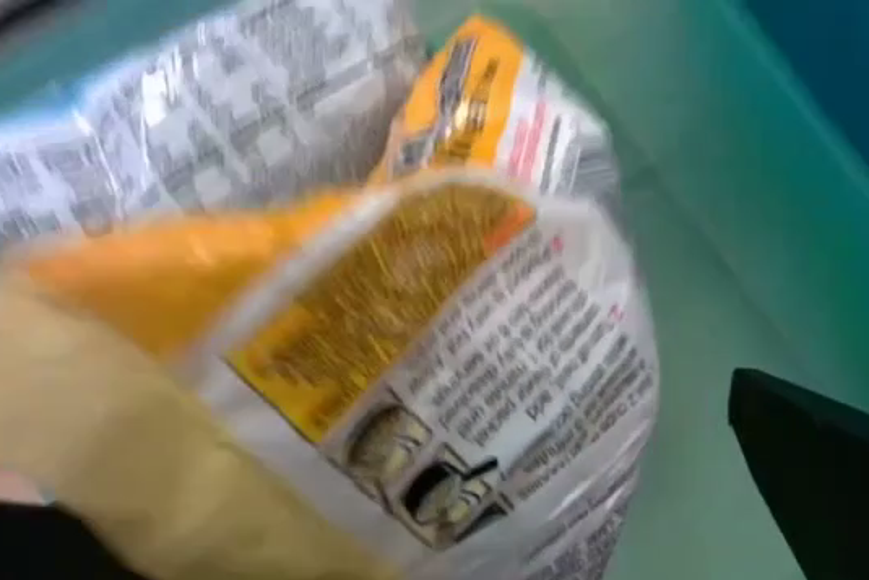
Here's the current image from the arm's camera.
Relative to the jaws, the side-to-side position of the teal bin at (x=801, y=290) is 9.5 centimeters to the right.
Measured along the approach axis, the fingertips are short of the teal bin at (x=801, y=290) by 7.7 centimeters.
